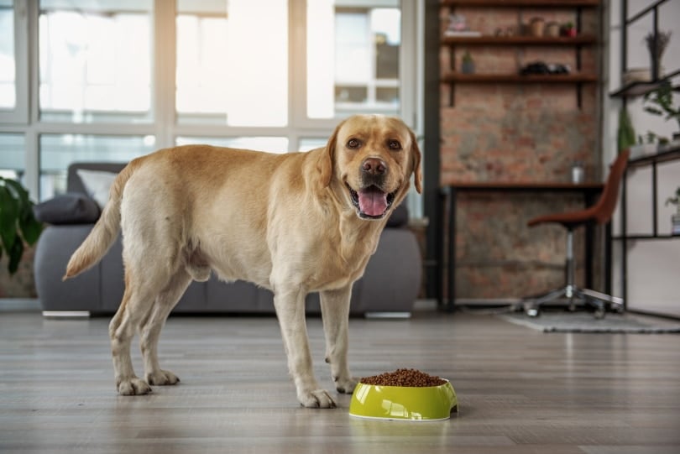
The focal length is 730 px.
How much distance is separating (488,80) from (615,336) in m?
2.80

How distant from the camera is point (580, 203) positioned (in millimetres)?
6168

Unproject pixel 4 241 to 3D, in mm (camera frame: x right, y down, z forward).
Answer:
(-2358, 100, 5137)

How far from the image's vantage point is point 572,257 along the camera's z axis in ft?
17.1

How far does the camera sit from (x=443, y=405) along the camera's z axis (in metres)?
1.83

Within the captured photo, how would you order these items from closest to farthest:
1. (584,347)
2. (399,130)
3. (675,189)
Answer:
(399,130), (584,347), (675,189)

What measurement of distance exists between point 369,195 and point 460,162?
14.2 feet

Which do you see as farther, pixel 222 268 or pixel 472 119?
pixel 472 119

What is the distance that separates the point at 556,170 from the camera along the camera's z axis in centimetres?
618

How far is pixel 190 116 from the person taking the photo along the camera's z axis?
6.24 meters

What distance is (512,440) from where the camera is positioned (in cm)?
163

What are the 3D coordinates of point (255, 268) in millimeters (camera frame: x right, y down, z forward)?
(-257, 125, 2227)

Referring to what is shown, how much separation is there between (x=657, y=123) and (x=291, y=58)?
3.03 meters

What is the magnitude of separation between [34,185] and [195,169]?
425 centimetres

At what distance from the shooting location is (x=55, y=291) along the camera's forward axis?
15.8 feet

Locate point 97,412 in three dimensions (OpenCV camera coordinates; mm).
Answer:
(-632, 484, 1905)

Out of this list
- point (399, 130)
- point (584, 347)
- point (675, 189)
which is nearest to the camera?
point (399, 130)

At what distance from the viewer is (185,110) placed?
6.25m

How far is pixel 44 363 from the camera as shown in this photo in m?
2.81

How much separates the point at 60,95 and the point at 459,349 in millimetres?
4425

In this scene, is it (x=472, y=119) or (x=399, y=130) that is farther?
(x=472, y=119)

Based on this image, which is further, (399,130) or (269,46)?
(269,46)

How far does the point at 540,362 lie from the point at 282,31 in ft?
14.0
